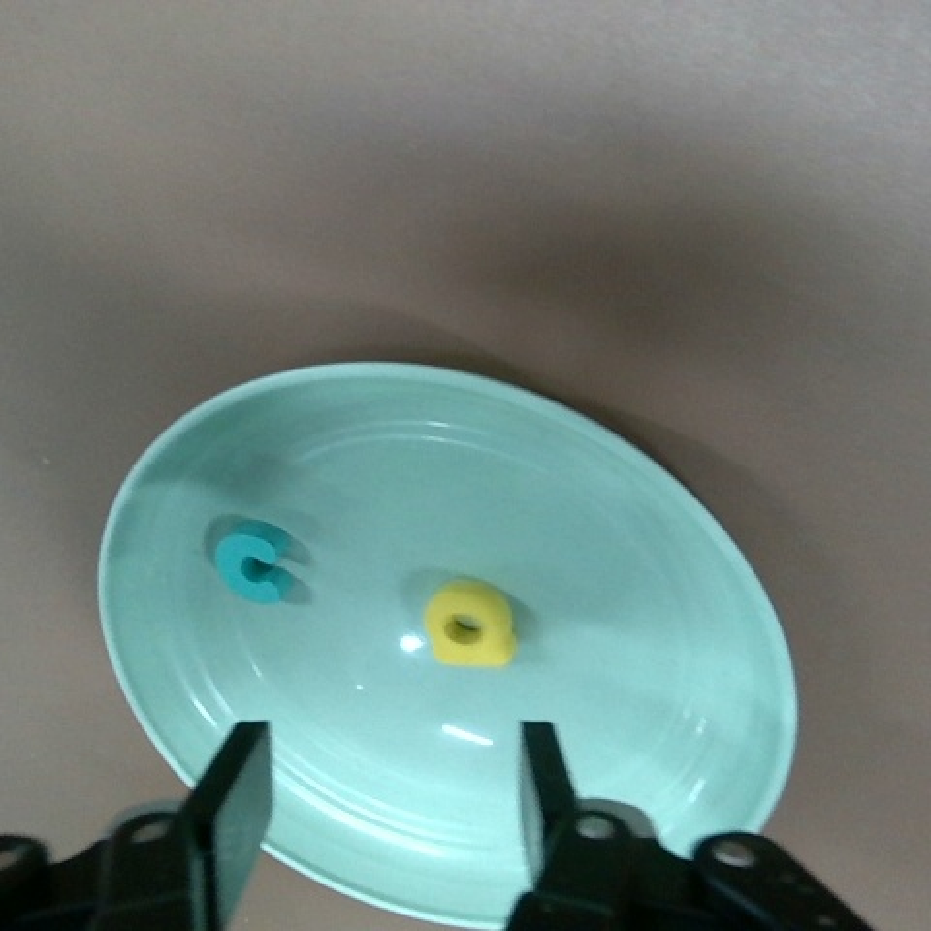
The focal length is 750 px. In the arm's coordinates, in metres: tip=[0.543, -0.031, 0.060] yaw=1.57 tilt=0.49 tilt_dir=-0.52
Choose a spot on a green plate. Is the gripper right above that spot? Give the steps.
Green plate: at (410, 480)
Going straight down, the gripper lands at: (454, 598)
Gap right in the image ≈ -0.013 m
Gap up in the image ≈ 0.034 m
Image right, in the arm's axes = (cos(yaw), sin(yaw)) = (cos(1.57), sin(1.57)) = (0.001, 1.000)
Image up, in the arm's axes = (-sin(yaw), cos(yaw)) = (-1.000, 0.001)
Move = gap right × image right + gap up × image up = -0.013 × (0.001, 1.000) + 0.034 × (-1.000, 0.001) = (-0.034, -0.013) m
Target = tip + move = (0.543, -0.031) + (-0.034, -0.013) = (0.509, -0.044) m
Distance to move = √((-0.034)² + (-0.013)²) = 0.036 m
Lined up (within 0.02 m)? 0.036 ≥ 0.02, so no
